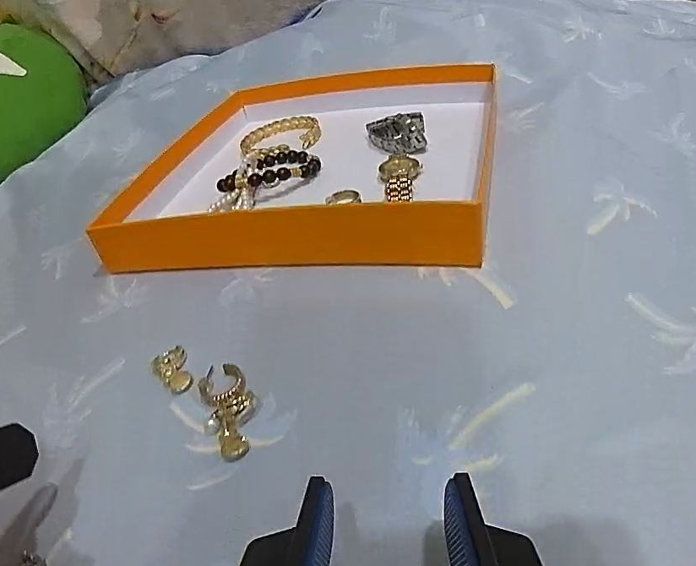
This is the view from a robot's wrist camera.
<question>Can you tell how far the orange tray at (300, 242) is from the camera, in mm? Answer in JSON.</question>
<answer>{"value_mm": 231}</answer>
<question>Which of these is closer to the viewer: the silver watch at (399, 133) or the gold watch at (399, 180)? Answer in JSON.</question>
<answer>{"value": "gold watch"}</answer>
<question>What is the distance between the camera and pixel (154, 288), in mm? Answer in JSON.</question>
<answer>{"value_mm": 256}</answer>
